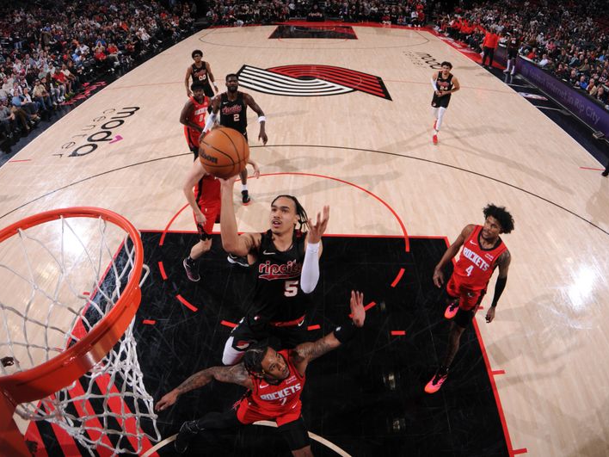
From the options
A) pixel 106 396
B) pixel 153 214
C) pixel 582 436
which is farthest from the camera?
pixel 153 214

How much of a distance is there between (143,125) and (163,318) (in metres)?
6.38

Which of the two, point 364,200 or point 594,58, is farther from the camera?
point 594,58

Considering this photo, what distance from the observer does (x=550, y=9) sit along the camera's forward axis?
20992mm

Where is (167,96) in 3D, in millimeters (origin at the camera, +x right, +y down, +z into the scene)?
(-3823, -3666, 11336)

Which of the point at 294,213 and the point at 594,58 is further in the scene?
the point at 594,58

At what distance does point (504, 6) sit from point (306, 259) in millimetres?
26457

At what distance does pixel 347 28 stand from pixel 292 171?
1689 cm

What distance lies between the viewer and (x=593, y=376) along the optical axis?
406 centimetres

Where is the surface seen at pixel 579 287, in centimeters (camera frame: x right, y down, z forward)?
(342, 74, 508)

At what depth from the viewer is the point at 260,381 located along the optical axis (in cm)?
296

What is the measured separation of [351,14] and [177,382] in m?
24.3

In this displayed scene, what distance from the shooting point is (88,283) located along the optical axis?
16.7 ft

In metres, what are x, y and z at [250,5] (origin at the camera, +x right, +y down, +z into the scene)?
(-3.03, -12.54, 22.93)

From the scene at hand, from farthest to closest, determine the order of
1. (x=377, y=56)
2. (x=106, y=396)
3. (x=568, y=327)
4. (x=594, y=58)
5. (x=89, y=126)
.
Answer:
(x=377, y=56) → (x=594, y=58) → (x=89, y=126) → (x=568, y=327) → (x=106, y=396)

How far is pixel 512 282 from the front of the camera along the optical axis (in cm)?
514

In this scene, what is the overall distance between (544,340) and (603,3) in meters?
23.9

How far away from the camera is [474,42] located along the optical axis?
1750cm

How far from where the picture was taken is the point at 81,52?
14061mm

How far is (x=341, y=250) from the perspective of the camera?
18.2 ft

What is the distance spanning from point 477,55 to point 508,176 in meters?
11.6

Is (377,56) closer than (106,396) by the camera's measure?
No

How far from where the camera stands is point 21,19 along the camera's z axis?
18.8 m
